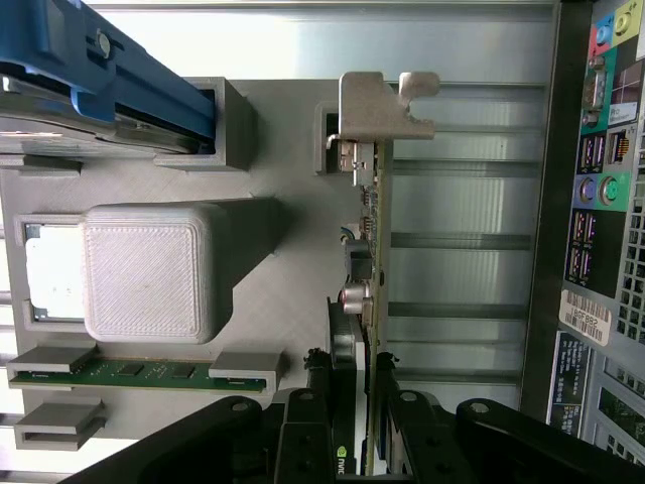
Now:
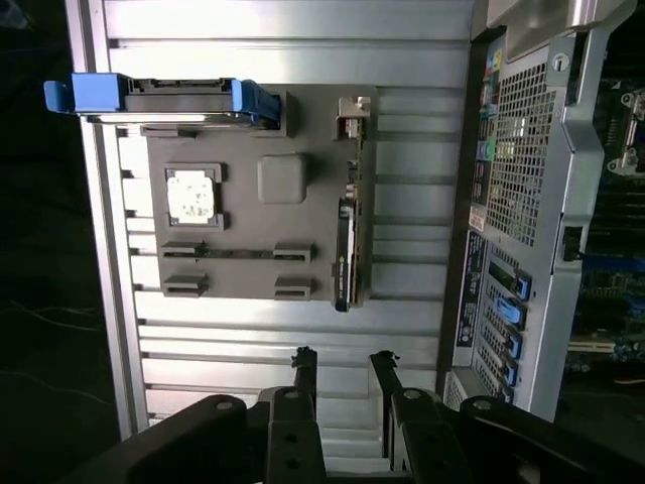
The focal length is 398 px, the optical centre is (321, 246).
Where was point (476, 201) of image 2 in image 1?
[577, 282]
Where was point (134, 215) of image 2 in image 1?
out of view
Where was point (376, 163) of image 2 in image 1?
[391, 214]
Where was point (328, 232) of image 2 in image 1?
[309, 332]
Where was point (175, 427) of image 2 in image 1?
on the gripper
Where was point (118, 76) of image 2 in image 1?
out of view
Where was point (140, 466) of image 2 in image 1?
on the gripper
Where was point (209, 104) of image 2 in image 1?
out of view
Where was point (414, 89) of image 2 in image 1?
[457, 88]
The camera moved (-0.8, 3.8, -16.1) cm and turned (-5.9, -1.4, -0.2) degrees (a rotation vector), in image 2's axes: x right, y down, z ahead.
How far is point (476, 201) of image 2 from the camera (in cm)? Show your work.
Match in image 1: (577, 282)
Lens distortion: small
With the camera's turn undone = (577, 282) rotated by (5.9, 1.4, 0.2) degrees = (590, 242)
Parallax in x = 590 - 476 = 114 px
Pixels from centre = 590 - 321 = 269 px
Depth = (focal length * move right - pixels from centre * move ahead) / parallax = (398 * (-0.8) - 269 * (-16.1)) / 114 = (-318.4 - (-4330.9)) / 114 = 4012.5 / 114 = 35.2 cm
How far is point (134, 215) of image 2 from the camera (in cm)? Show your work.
Match in image 1: out of view, so can't triangulate
Estimated depth ≈ 40.9 cm
